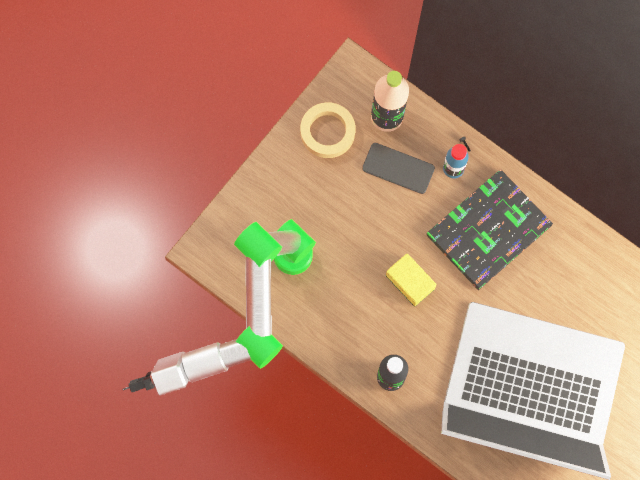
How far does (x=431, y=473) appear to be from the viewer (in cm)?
419.3

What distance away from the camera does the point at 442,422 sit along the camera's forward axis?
123.37 inches

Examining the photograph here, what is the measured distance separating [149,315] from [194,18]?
847 millimetres

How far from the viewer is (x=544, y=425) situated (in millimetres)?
3266

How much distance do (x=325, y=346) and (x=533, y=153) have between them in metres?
1.232

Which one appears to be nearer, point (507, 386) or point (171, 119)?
point (507, 386)

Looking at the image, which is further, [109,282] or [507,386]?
[109,282]

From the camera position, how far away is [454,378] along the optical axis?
3.288 metres

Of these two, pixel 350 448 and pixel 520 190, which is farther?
pixel 350 448

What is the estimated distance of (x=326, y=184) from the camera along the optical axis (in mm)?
3406

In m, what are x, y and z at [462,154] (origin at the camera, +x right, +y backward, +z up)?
(0.288, -3.316, 0.173)

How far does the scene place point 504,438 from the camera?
312.7cm

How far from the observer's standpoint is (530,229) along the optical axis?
3.369 meters

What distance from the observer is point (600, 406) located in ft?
10.760

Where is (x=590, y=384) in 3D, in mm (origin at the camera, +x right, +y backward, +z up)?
(542, -3290, -290)

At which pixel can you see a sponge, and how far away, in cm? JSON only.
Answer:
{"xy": [410, 280], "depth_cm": 331.5}

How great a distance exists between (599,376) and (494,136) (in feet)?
4.068

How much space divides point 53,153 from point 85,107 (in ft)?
0.508
